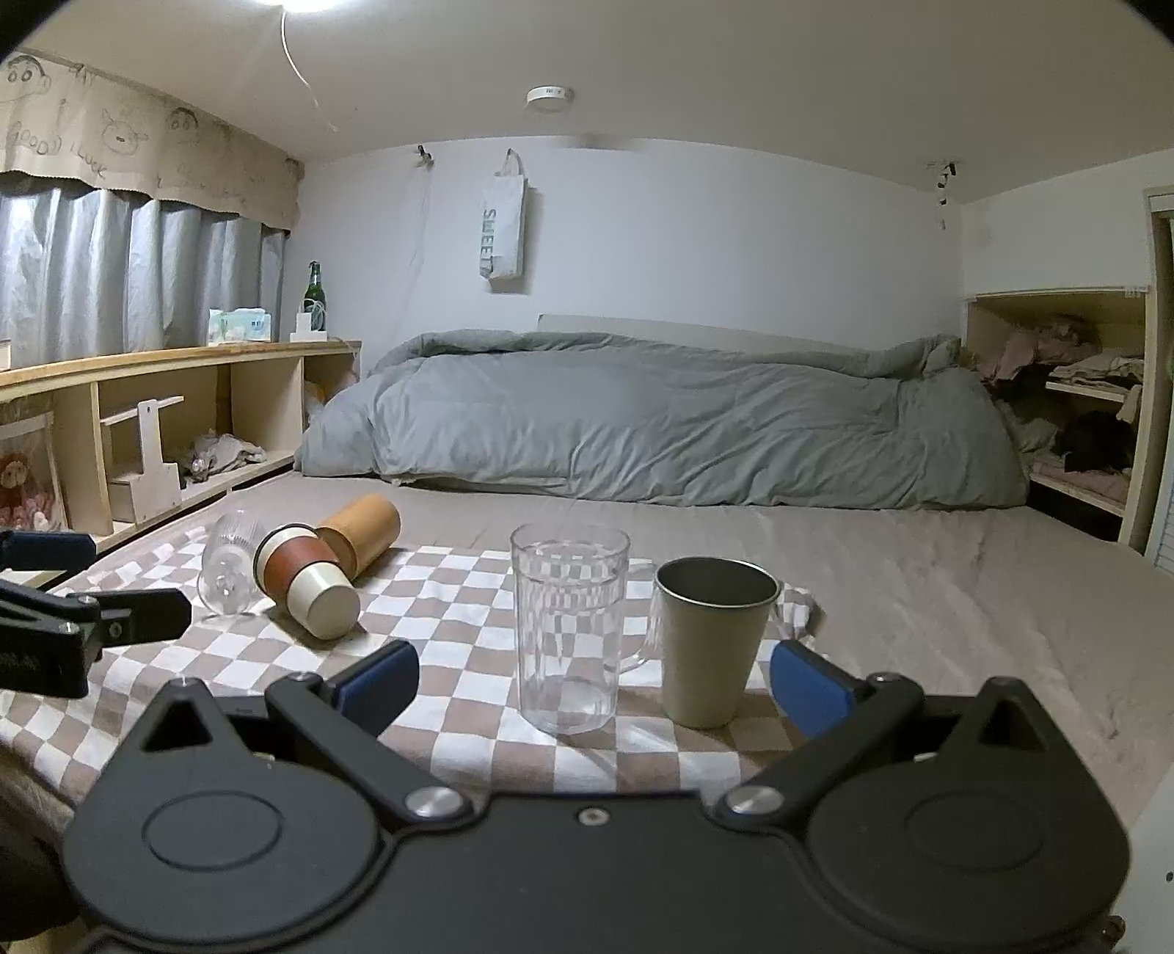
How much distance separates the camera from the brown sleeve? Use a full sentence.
The estimated depth of the brown sleeve from the camera is 43 cm.
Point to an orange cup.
362,524
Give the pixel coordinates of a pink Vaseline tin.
This image doesn't seem to have a pink Vaseline tin in it.
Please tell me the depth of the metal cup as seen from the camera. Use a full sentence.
The picture puts the metal cup at a depth of 32 cm.
